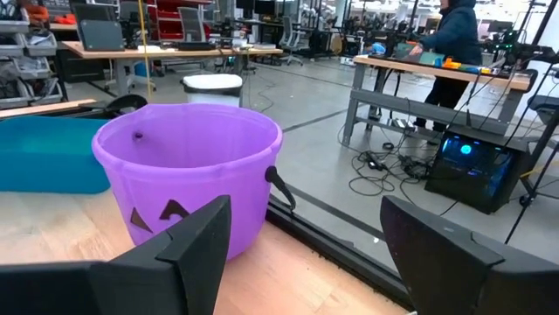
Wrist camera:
Operator: Q: how far are the fingertips from the purple bucket at pixel 189,175? No need to be exact. Tell me briefly.
Robot: I'd put it at 130 millimeters.
